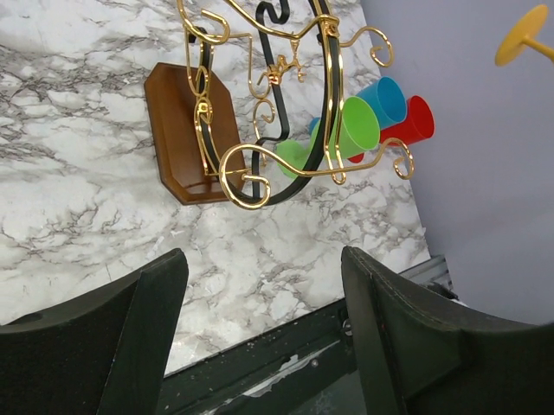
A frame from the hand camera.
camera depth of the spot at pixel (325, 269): 24 in
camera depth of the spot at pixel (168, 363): 17 in
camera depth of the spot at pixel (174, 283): 5 in
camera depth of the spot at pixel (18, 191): 15 in
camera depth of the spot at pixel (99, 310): 3 in
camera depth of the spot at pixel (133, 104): 18 in
